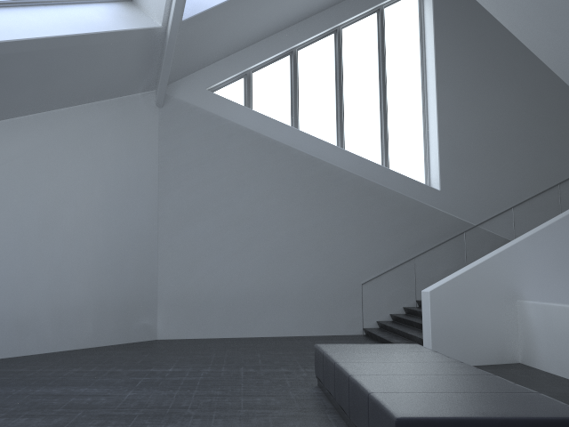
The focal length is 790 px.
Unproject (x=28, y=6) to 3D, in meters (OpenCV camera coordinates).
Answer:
(-4.93, -3.98, 14.65)

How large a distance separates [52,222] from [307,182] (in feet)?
22.8

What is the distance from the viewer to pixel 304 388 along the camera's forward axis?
437 inches

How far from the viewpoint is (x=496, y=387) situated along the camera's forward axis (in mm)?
7352

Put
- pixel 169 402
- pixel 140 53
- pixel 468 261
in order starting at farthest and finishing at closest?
pixel 468 261 > pixel 140 53 > pixel 169 402

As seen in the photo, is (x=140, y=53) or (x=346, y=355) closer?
(x=346, y=355)

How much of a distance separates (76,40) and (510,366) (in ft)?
32.4

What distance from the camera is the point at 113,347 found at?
54.8ft

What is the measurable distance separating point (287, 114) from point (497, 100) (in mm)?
5962

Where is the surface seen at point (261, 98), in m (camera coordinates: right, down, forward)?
(-0.59, -3.02, 20.55)

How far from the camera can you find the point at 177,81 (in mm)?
19203

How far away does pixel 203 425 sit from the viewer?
8379 millimetres

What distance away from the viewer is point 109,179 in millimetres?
17302

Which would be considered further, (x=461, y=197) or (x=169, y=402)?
(x=461, y=197)

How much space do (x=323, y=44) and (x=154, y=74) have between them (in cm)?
521

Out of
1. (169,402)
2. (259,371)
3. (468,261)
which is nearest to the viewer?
(169,402)

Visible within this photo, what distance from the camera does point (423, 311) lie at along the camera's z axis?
13689 mm

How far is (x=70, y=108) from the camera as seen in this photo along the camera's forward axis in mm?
16424

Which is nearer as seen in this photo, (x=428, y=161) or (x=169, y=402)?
(x=169, y=402)

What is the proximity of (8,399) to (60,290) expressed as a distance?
6131 millimetres

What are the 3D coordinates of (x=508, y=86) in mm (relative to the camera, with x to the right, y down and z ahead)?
(6214, -3534, 22337)

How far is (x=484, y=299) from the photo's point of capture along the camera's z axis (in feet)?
46.2

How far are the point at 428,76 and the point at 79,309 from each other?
37.8 ft
